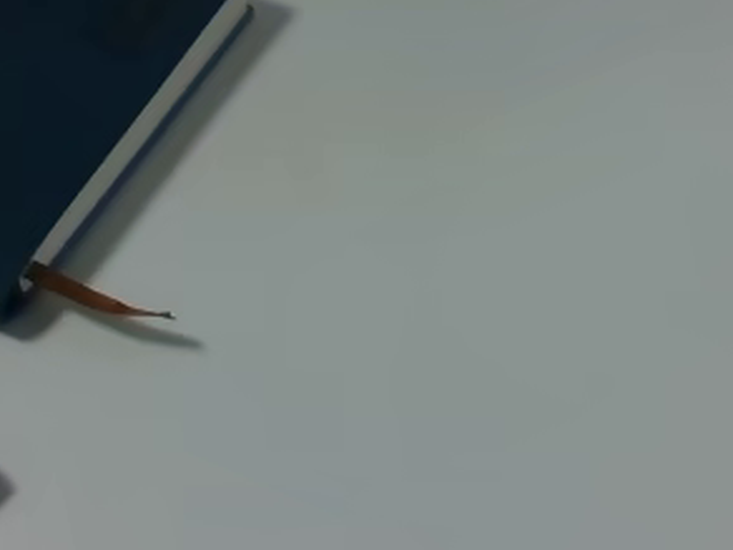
The spot at pixel (x=232, y=438) is at a depth of 16.8 inches.
The spot at pixel (x=689, y=300) is at a depth of 18.2 inches.
The spot at pixel (x=623, y=106) is at a depth of 20.2 inches.
